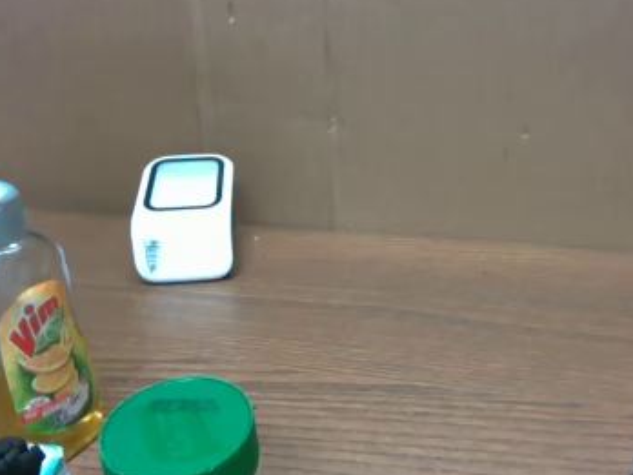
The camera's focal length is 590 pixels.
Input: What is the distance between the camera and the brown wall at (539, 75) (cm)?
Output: 53.6
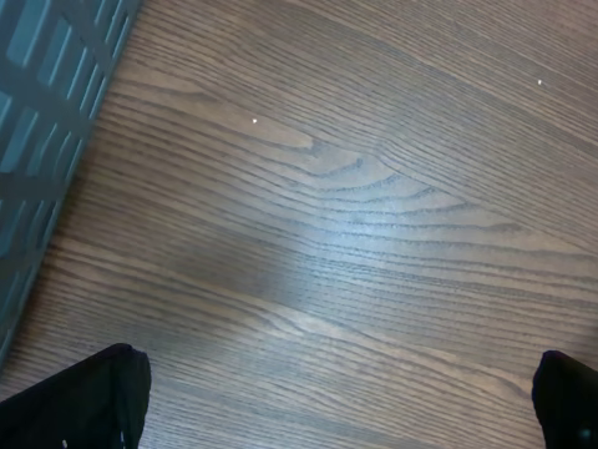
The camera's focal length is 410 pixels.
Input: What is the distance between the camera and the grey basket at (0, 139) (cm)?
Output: 14.9
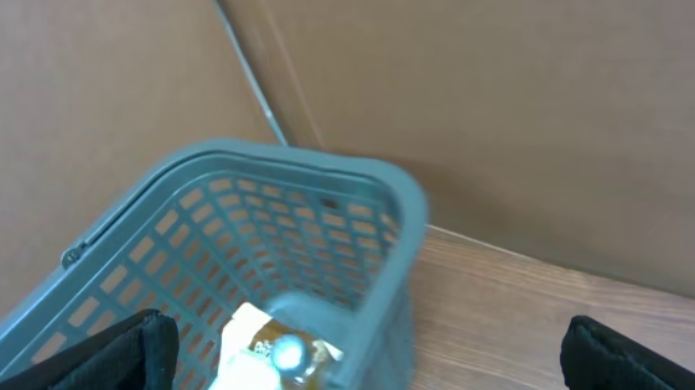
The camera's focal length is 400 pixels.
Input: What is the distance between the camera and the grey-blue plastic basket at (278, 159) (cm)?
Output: 38.2
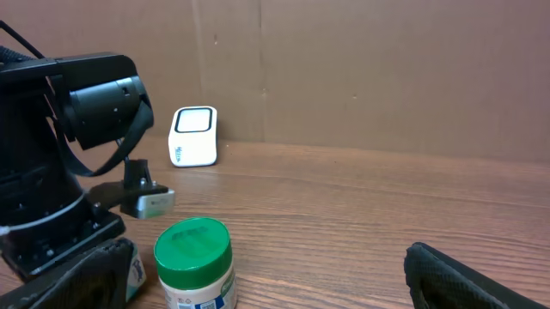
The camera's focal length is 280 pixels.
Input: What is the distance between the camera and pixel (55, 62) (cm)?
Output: 18.5
